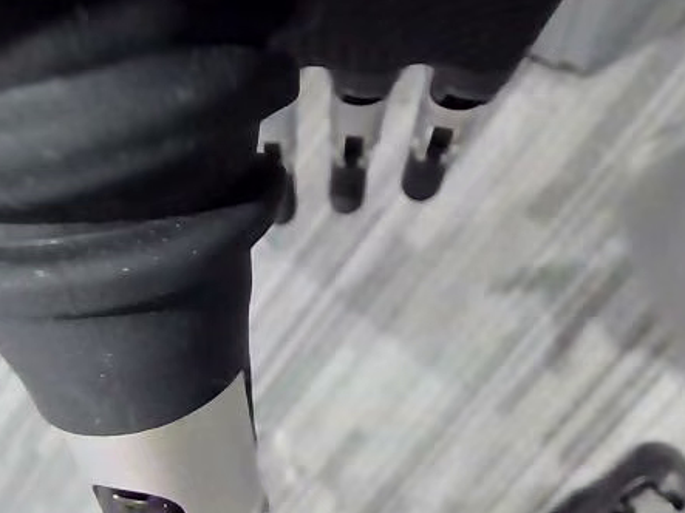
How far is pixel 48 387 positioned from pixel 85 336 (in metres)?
0.01

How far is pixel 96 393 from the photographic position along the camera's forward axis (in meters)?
0.06

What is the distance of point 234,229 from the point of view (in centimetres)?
5.5

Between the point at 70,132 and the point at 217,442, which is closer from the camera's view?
the point at 70,132

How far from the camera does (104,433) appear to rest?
0.202 ft

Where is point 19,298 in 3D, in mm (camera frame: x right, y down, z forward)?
(-35, 5, 49)

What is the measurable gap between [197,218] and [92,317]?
0.056 feet

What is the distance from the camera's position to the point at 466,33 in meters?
0.08

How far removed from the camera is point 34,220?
0.05 metres

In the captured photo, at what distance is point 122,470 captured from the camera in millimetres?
64

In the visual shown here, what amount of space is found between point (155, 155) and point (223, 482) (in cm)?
5.2

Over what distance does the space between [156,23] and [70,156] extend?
14mm

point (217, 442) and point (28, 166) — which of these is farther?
point (217, 442)

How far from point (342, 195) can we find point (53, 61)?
0.739 ft

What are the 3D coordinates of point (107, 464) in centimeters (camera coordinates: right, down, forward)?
(-3.3, 2.9, 6.4)

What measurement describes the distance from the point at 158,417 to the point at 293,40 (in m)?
0.05

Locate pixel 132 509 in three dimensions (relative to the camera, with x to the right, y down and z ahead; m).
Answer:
(-0.031, 0.037, 0.067)

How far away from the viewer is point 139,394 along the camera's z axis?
5.9 centimetres

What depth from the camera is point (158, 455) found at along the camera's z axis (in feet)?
0.21

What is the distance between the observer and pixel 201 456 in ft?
0.22
